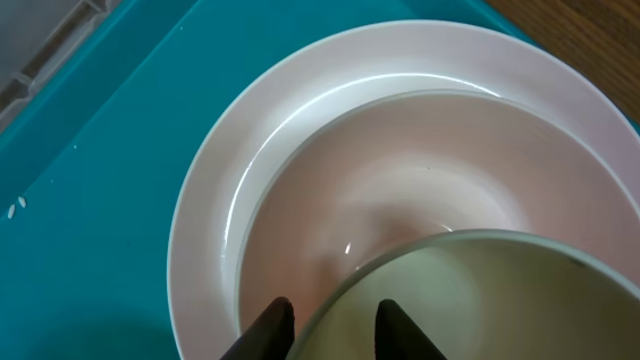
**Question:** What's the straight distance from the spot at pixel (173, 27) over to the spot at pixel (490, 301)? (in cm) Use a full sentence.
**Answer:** A string stretched from the spot at pixel (173, 27) to the spot at pixel (490, 301) would measure 17.0 centimeters.

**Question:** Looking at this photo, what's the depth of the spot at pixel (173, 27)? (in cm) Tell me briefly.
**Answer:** The spot at pixel (173, 27) sits 17.0 centimeters from the camera.

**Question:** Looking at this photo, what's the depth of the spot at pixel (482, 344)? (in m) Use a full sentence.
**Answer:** Along the camera's viewing axis, the spot at pixel (482, 344) is 0.108 meters out.

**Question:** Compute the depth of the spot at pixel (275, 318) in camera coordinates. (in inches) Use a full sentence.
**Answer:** From where the picture was taken, the spot at pixel (275, 318) is about 3.2 inches away.

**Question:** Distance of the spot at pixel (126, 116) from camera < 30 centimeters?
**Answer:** Yes.

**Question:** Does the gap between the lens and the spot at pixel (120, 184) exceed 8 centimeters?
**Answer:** Yes.

